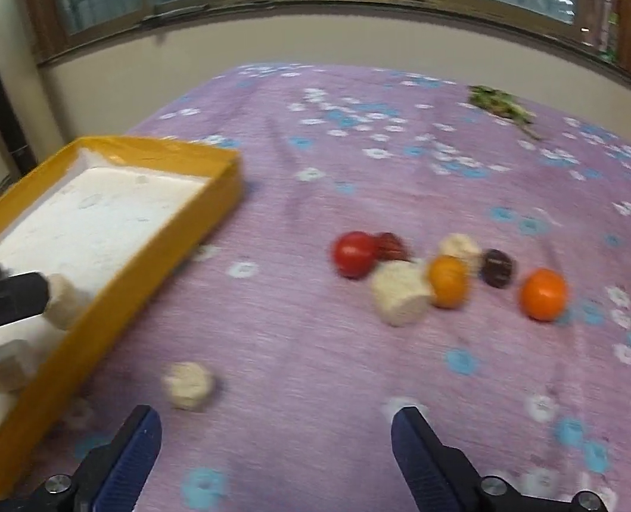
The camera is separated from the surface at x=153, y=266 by 21.9 cm.
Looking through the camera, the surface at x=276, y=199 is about 31.0 cm away.
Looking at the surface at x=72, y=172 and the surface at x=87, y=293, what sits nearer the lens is the surface at x=87, y=293.
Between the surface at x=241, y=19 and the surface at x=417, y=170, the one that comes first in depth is the surface at x=417, y=170.
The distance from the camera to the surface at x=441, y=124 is 43.5 cm.
